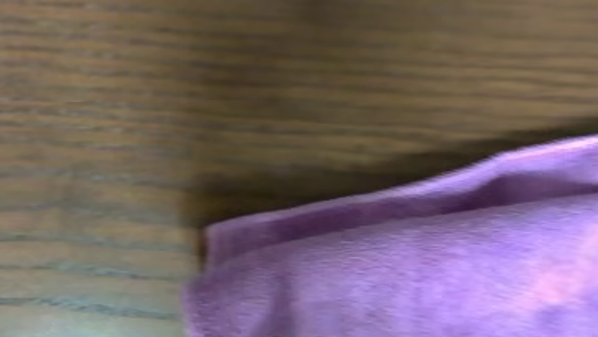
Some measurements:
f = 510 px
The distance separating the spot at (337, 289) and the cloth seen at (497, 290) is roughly 6 cm.
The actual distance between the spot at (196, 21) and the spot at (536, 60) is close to 13 cm.
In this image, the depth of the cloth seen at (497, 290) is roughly 18 cm.
